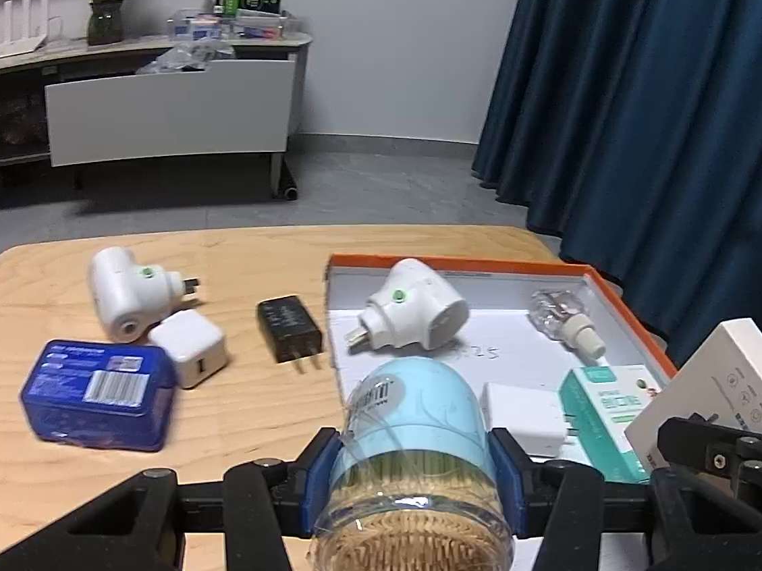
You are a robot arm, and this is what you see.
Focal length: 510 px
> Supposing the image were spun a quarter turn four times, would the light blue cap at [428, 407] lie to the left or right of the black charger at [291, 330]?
right
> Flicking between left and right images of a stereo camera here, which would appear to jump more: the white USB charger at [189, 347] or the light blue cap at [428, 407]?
the light blue cap
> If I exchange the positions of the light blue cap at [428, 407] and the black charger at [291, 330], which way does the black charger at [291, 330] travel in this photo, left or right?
right
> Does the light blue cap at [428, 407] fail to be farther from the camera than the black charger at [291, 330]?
yes
